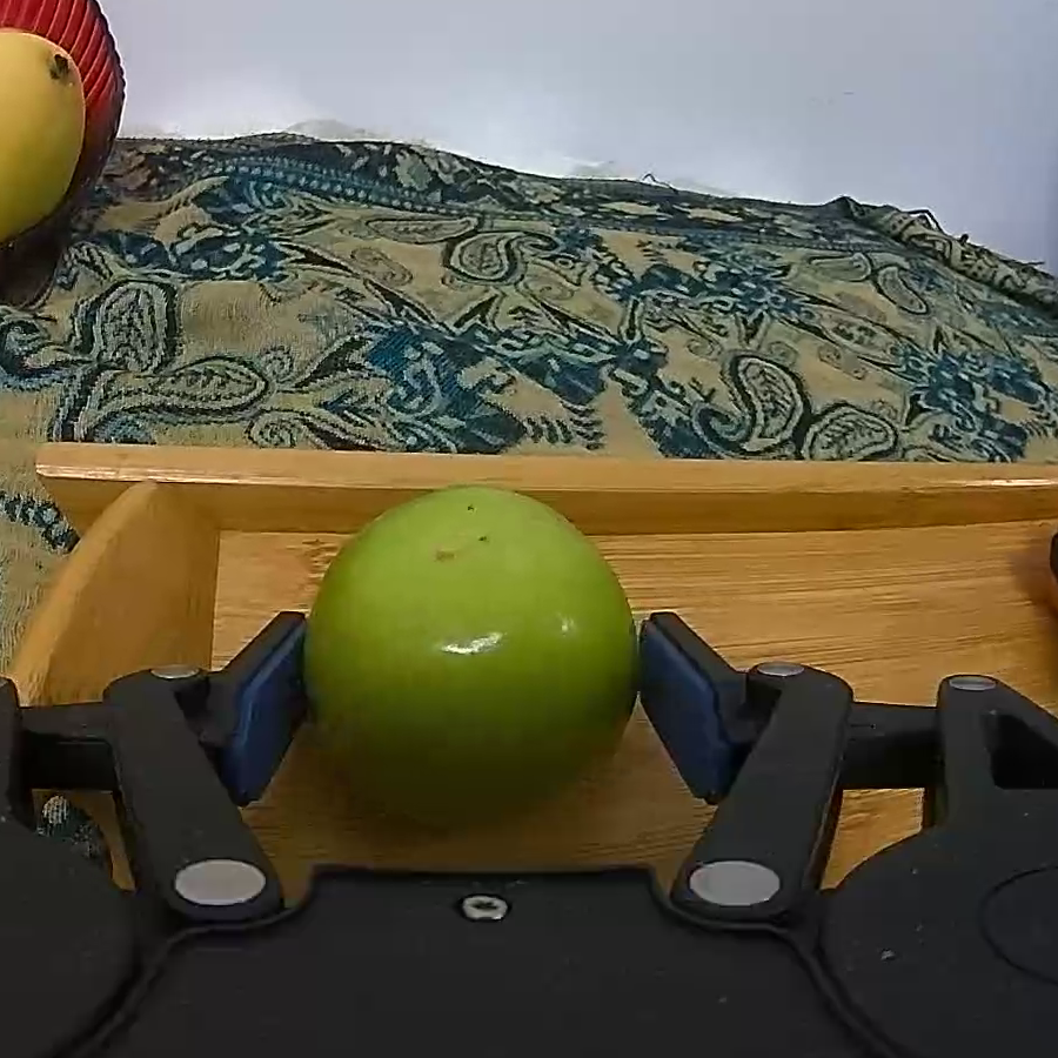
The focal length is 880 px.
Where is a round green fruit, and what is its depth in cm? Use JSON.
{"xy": [470, 643], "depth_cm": 12.1}
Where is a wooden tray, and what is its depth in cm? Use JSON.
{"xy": [882, 575], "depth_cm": 22.3}
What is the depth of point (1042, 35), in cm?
52.9
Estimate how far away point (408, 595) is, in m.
0.13
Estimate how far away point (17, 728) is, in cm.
8.1
